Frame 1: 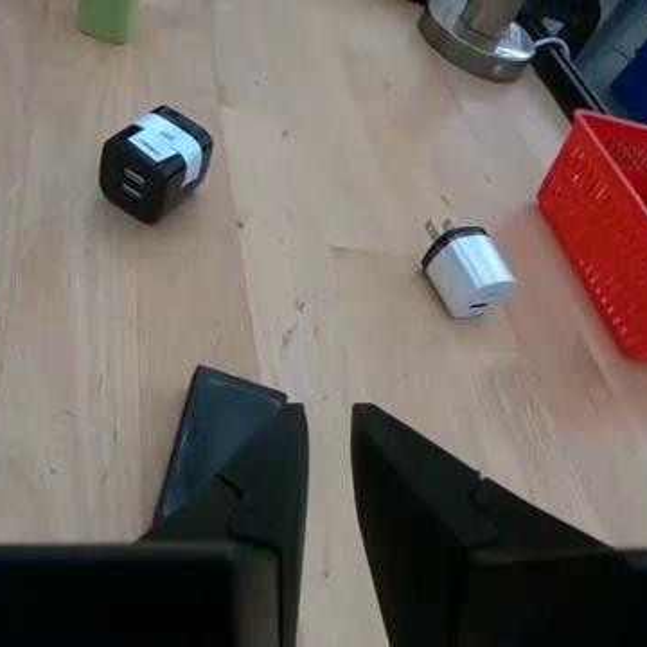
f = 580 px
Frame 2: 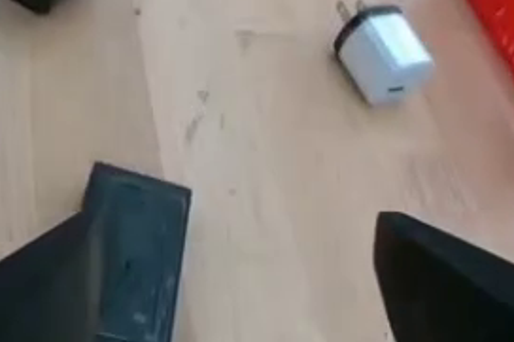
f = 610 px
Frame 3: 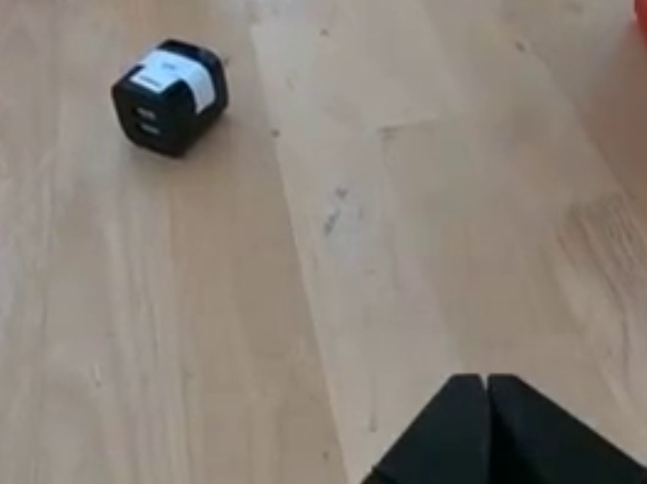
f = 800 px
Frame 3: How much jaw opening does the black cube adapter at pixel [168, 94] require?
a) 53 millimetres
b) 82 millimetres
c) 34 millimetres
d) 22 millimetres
a) 53 millimetres
